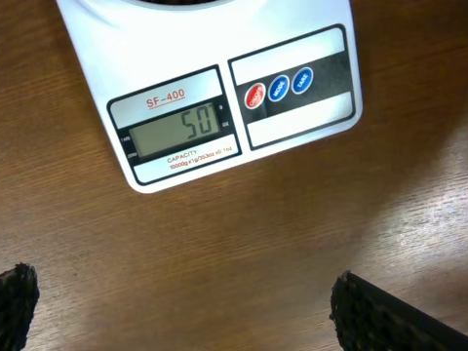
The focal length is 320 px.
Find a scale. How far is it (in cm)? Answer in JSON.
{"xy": [223, 81], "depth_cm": 18.2}
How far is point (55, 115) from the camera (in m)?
0.204
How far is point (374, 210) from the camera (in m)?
0.224
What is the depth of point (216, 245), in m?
0.226
